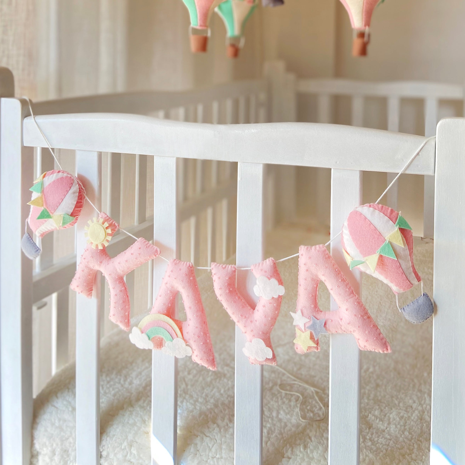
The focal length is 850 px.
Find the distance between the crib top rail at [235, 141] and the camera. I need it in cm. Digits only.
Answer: 112.8
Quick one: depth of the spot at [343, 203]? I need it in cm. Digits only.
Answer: 109.7
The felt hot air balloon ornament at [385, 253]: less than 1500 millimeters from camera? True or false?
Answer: true
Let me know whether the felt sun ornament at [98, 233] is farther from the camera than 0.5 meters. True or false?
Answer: true
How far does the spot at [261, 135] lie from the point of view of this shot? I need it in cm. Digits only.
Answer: 111.6
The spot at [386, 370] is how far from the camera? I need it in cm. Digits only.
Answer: 153.7
